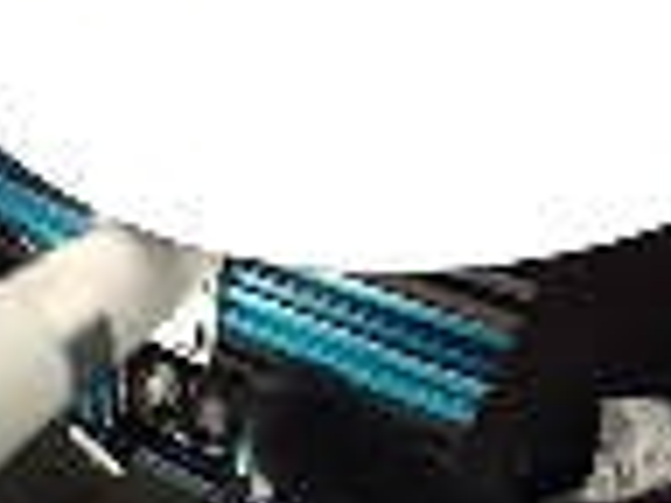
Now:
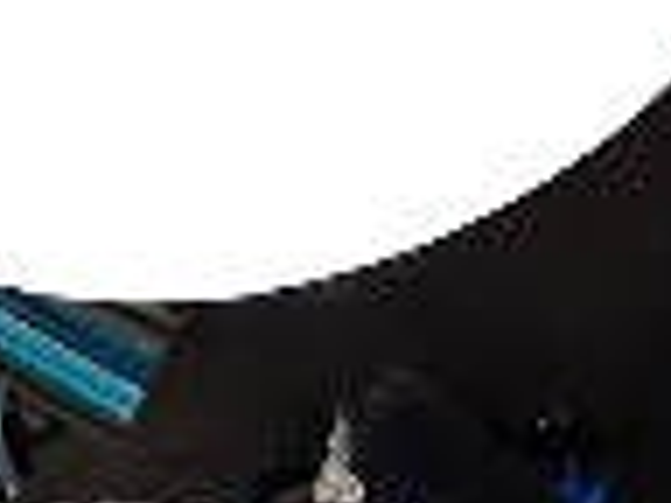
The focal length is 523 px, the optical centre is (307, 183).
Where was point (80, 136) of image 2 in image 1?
[445, 52]
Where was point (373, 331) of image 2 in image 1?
[637, 308]
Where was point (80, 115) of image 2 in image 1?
[442, 26]
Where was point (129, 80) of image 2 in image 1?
out of view
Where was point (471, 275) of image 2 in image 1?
out of view
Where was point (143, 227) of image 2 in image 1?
[540, 154]
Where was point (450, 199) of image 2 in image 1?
out of view
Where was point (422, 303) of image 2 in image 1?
out of view
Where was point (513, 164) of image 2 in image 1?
out of view
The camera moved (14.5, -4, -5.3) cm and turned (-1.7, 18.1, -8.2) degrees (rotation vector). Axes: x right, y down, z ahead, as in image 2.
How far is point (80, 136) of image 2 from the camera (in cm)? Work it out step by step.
In image 1: (445, 52)
Lens distortion: too large to triangulate
Depth ≈ 32.6 cm
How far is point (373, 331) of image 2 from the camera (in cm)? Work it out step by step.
In image 1: (637, 308)
Lens distortion: too large to triangulate
Depth ≈ 109.2 cm
